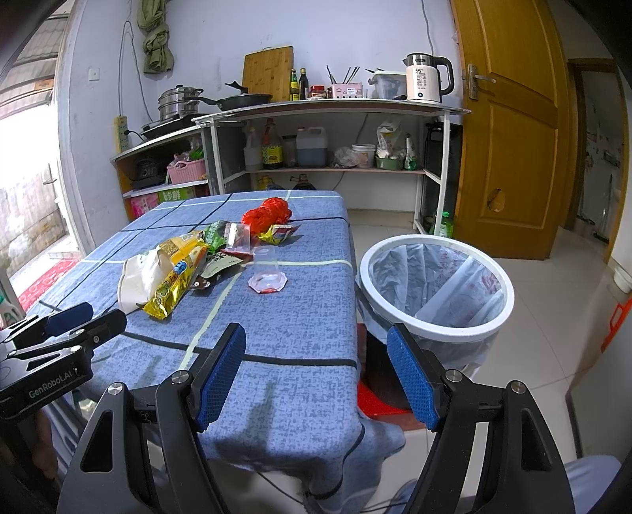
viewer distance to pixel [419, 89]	0.688m
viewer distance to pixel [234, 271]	0.309m
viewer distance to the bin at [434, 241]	0.405m
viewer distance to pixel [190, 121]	0.897m
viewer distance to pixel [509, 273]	0.943m
